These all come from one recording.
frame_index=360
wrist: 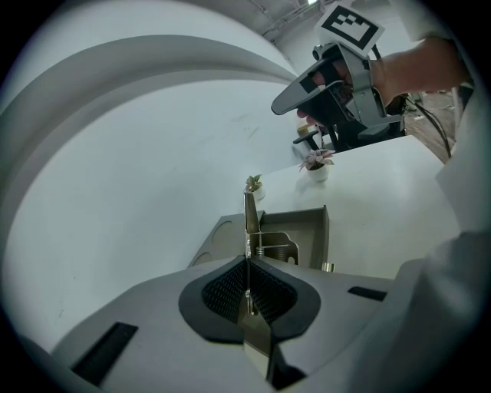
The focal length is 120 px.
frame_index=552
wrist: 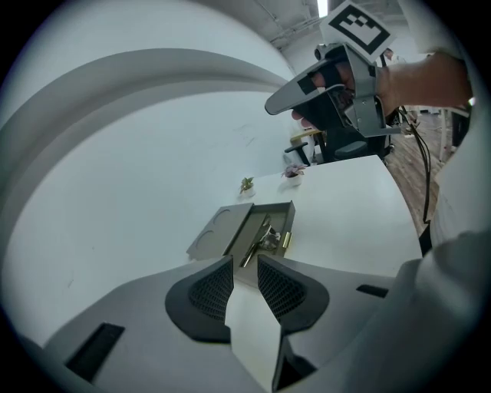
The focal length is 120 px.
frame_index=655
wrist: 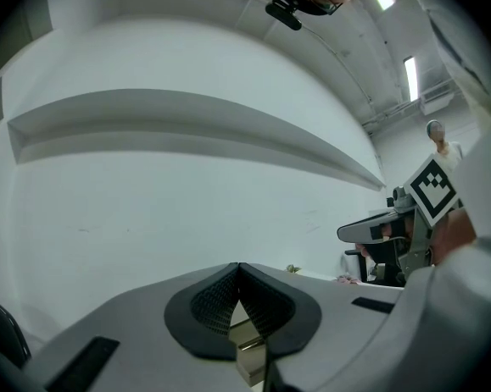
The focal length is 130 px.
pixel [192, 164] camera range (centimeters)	45.2
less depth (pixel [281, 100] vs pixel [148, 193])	pixel [148, 193]
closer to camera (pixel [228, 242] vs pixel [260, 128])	pixel [228, 242]
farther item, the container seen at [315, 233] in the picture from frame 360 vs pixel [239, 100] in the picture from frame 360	pixel [239, 100] in the picture from frame 360
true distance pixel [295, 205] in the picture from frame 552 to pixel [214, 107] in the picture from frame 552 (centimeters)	61.6
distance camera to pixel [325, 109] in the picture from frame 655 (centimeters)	90.9
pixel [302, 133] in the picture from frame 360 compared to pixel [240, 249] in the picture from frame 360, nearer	pixel [240, 249] in the picture from frame 360
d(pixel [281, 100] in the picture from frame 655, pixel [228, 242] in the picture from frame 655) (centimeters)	72.6
